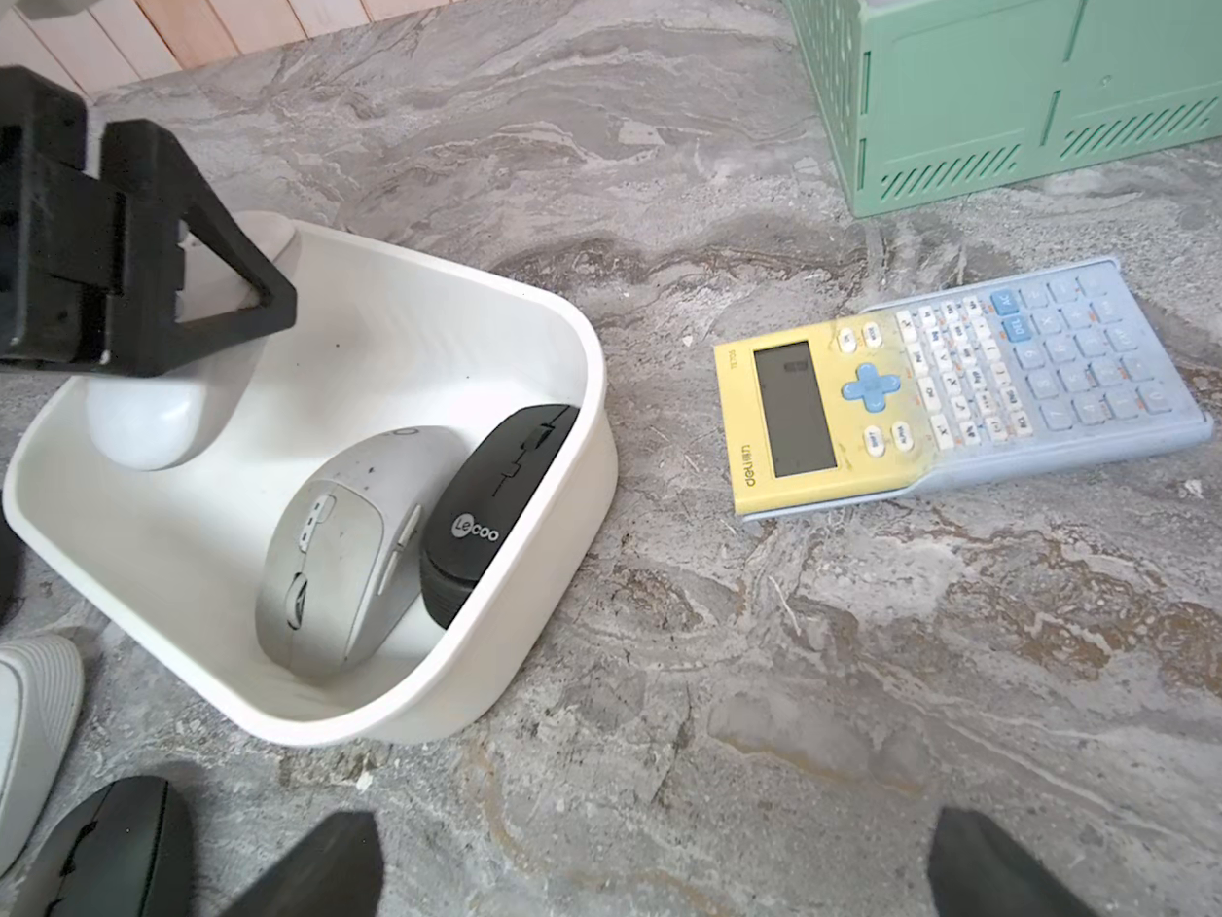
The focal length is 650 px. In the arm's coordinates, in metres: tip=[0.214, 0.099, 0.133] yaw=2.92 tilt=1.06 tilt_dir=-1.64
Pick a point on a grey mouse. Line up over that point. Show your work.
Grey mouse: at (338, 595)
Going straight down, the gripper lands at: (765, 888)
Gap right in the image ≈ -0.150 m
Gap up in the image ≈ 0.086 m
Image right, in the arm's axes = (cos(yaw), sin(yaw)) = (cos(2.92), sin(2.92)) = (-0.976, 0.220)
Image up, in the arm's axes = (-sin(yaw), cos(yaw)) = (-0.220, -0.976)
Move = gap right × image right + gap up × image up = -0.150 × (-0.976, 0.220) + 0.086 × (-0.220, -0.976) = (0.127, -0.117) m
Goal = tip + move = (0.214, 0.099) + (0.127, -0.117) = (0.341, -0.018) m
Distance to move = √(0.127² + (-0.117)²) = 0.173 m
Already lined up (within 0.02 m)? 0.173 ≥ 0.02, so no
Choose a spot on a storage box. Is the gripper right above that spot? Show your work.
Storage box: at (421, 340)
Going straight down, the gripper lands at: (765, 888)
Gap right in the image ≈ -0.149 m
Gap up in the image ≈ 0.214 m
Image right, in the arm's axes = (cos(yaw), sin(yaw)) = (cos(2.92), sin(2.92)) = (-0.976, 0.220)
Image up, in the arm's axes = (-sin(yaw), cos(yaw)) = (-0.220, -0.976)
Move = gap right × image right + gap up × image up = -0.149 × (-0.976, 0.220) + 0.214 × (-0.220, -0.976) = (0.098, -0.242) m
Goal = tip + move = (0.214, 0.099) + (0.098, -0.242) = (0.312, -0.143) m
Distance to move = √(0.098² + (-0.242)²) = 0.261 m
Lined up (within 0.02 m)? 0.261 ≥ 0.02, so no
